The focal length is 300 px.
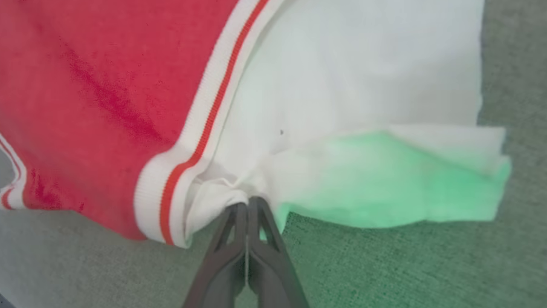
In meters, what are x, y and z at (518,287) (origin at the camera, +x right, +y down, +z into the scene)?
(0.089, 0.049, 0.116)

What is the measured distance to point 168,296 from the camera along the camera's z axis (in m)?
0.138

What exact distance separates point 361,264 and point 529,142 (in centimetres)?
7.7

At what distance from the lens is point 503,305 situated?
116mm

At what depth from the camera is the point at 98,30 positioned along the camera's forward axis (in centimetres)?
14.4

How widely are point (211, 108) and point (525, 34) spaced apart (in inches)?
4.81

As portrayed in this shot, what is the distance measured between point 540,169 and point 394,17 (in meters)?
0.077

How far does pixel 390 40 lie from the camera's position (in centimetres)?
12.1

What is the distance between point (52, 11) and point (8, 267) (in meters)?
0.149

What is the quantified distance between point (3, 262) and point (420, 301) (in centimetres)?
21.8

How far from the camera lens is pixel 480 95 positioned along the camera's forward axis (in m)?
0.117

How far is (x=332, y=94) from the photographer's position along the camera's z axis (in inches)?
4.90

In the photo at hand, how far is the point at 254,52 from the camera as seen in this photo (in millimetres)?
130

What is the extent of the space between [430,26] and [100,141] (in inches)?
5.88

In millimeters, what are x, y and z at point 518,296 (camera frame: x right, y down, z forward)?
(89, 52, 115)

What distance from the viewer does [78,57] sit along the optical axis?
0.144 m

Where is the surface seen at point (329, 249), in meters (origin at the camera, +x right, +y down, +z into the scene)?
(0.023, 0.040, 0.128)

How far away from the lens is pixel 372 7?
123mm
